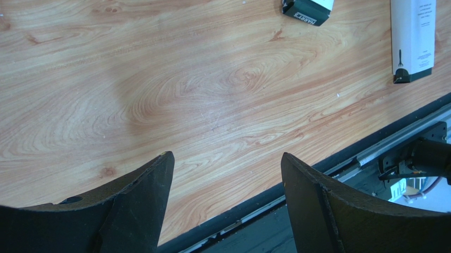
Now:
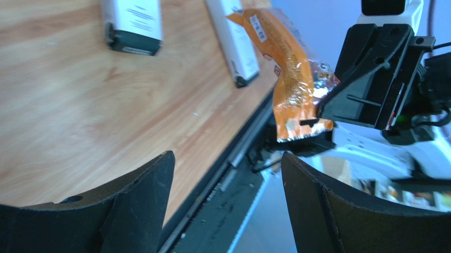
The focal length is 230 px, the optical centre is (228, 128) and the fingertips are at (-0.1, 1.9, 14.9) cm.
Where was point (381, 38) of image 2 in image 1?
out of view
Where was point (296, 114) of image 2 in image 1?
out of view
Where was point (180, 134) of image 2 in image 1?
[316, 110]
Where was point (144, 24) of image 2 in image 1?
out of view
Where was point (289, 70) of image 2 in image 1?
out of view
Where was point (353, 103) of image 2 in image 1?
out of view
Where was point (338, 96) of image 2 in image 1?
out of view
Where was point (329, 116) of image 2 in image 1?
out of view
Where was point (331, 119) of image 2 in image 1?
out of view
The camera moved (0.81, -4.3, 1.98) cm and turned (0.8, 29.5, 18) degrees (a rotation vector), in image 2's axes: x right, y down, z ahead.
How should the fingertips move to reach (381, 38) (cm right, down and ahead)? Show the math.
Same point in image 1: out of view, so can't triangulate
Depth by eye ≈ 21.6 cm
Right of the camera ≈ 14.5 cm
Down from the camera ≈ -8.7 cm
From the fingertips = (right, down, depth) - fingertips = (14.5, -8.7, 21.6) - (-0.1, 1.9, 14.9) = (14.6, -10.6, 6.7) cm
Between the fingers? no
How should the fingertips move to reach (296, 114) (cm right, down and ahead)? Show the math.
Same point in image 1: out of view, so can't triangulate
Depth by eye ≈ 19.0 cm
Right of the camera = (x - centre x) · depth / focal length = (296 - 228) · 19.0 / 230 = 5.6 cm
Down from the camera = (y - centre y) · depth / focal length = (114 - 128) · 19.0 / 230 = -1.2 cm
From the fingertips = (right, down, depth) - fingertips = (5.6, -1.2, 19.0) - (-0.1, 1.9, 14.9) = (5.7, -3.1, 4.1) cm
Between the fingers? no
